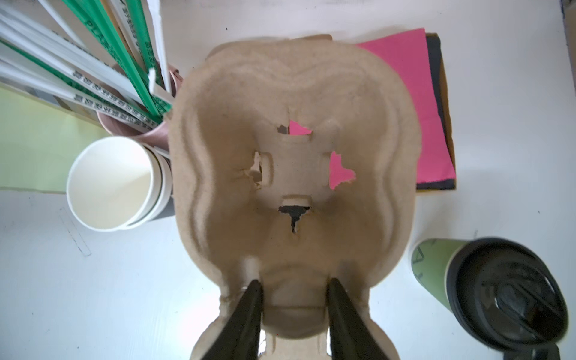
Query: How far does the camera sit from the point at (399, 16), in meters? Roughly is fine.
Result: Close to 0.35 meters.
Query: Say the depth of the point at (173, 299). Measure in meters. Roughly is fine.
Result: Estimated at 0.30 meters.
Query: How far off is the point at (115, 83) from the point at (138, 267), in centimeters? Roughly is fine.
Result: About 25 centimeters apart.
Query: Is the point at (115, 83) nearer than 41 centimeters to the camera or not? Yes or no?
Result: Yes.
